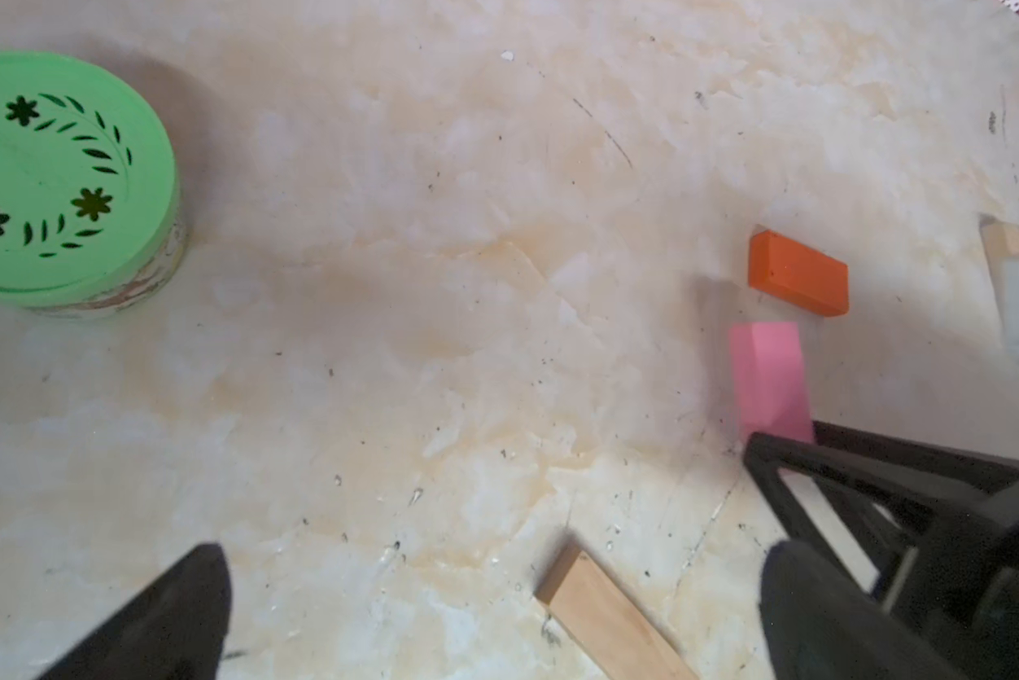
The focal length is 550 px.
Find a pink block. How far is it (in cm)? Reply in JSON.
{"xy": [764, 345], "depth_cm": 23.5}
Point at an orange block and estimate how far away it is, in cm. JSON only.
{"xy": [797, 274], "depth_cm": 30.4}
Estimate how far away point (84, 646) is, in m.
0.071
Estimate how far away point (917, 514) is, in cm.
16.8
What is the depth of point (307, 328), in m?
0.215
